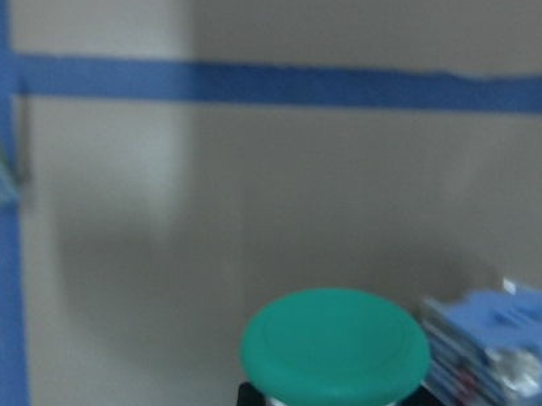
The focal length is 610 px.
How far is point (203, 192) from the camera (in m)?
0.171
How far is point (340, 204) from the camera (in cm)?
17.2
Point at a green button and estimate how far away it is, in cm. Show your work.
Position in the image: (334, 351)
Endpoints: (240, 354), (429, 354)
Size in the image = 429 - 240 = 189 px
Physical size ≈ 4.0 cm
Depth = focal length · physical size / size in the image = 610 · 4.0 / 189 = 12.9 cm
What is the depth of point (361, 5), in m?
0.161
